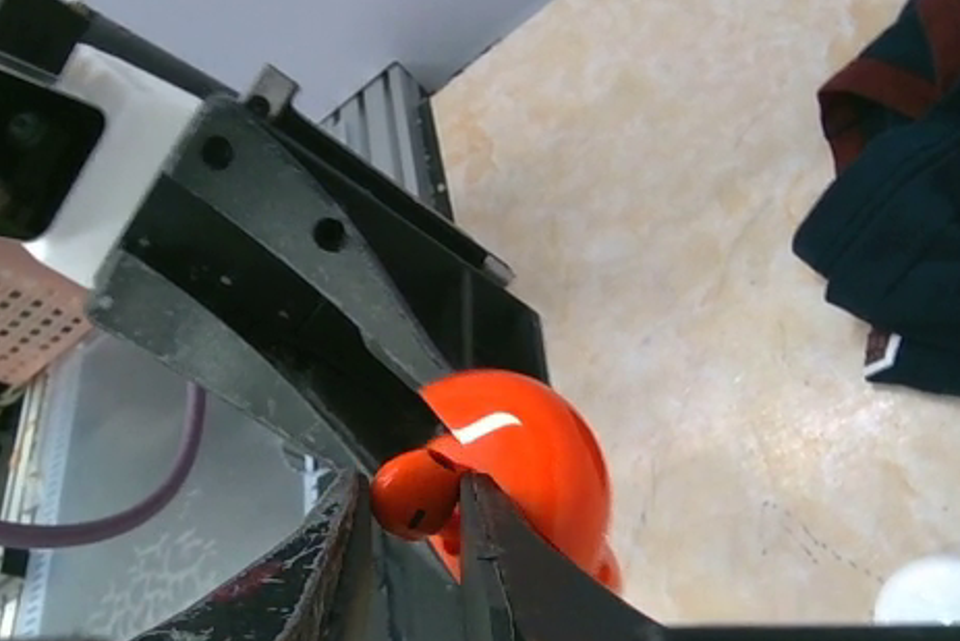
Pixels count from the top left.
With respect to the fingers, the dark cloth at (956, 233) is located on the right.
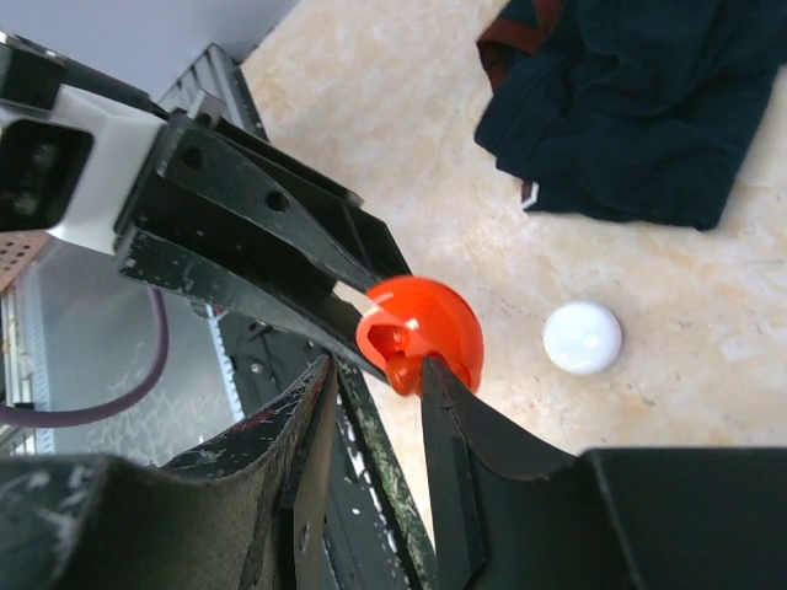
With respect to the fingers, the dark cloth at (627, 107) is located on the right.
